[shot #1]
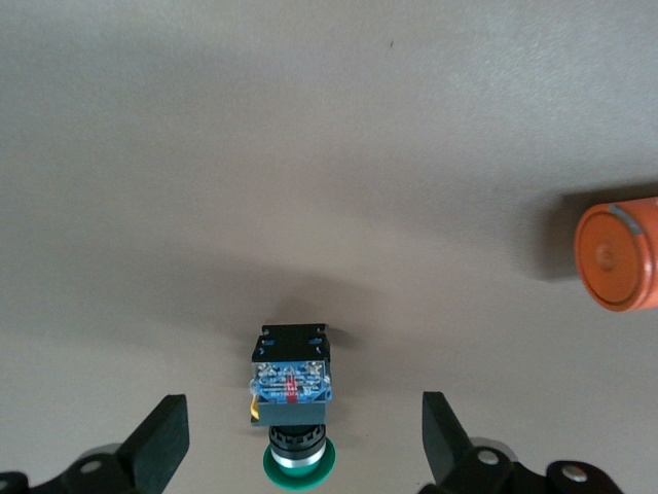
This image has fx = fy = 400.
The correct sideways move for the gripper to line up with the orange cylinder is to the right.
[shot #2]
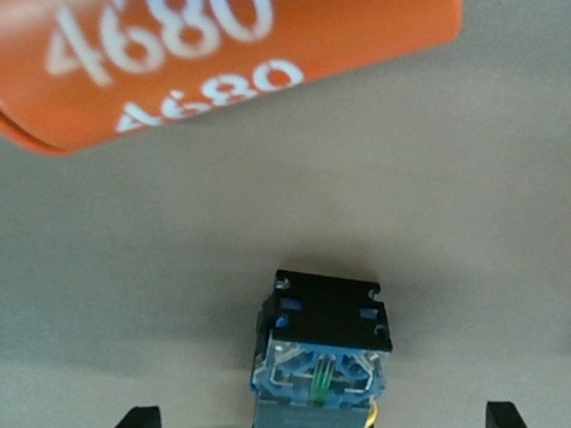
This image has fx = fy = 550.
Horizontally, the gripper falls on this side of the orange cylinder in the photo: right
